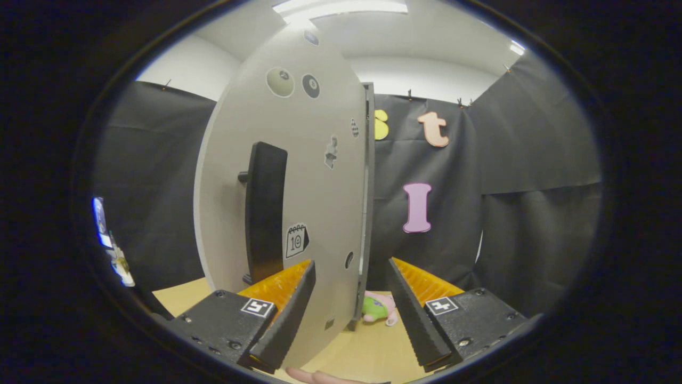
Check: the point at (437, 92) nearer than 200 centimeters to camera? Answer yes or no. yes
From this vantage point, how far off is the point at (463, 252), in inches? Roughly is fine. I'd say 31 inches.
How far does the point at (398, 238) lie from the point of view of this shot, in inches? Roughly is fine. Roughly 35 inches from the viewpoint.
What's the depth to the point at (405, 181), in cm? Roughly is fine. The depth is 91 centimeters.
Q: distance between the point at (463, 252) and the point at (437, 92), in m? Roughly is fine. About 1.25 meters.
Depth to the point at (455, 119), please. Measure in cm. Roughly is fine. Roughly 83 centimeters from the viewpoint.
